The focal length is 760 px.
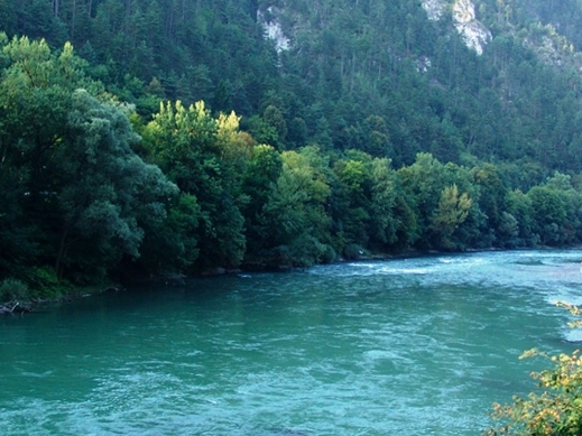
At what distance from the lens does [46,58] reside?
53.7 m

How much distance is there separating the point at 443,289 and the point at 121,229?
2335cm

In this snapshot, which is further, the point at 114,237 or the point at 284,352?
the point at 114,237

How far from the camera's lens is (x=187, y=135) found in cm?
6242

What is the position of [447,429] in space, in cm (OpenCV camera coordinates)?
(443, 598, 2168)

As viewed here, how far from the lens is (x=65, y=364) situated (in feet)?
94.1

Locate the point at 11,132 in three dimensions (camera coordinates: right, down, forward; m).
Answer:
(-16.66, -5.08, 44.97)

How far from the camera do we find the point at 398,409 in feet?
77.6

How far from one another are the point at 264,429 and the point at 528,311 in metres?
27.2

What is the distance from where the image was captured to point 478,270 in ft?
235

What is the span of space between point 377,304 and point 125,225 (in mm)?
16307

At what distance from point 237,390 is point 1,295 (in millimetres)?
20677

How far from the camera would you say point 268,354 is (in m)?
31.4

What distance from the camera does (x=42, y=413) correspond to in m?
22.5

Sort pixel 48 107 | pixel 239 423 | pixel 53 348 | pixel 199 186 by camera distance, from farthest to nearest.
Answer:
pixel 199 186
pixel 48 107
pixel 53 348
pixel 239 423

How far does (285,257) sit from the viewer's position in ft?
234

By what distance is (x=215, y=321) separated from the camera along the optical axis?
39229mm

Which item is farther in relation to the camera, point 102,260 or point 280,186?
point 280,186

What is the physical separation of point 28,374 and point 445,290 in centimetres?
3408

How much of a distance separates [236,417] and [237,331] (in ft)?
45.8

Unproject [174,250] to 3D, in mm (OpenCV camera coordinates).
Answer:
(-8577, 2388, 55804)

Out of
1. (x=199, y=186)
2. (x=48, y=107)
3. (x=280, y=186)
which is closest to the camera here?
(x=48, y=107)

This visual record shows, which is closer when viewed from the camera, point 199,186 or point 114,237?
point 114,237
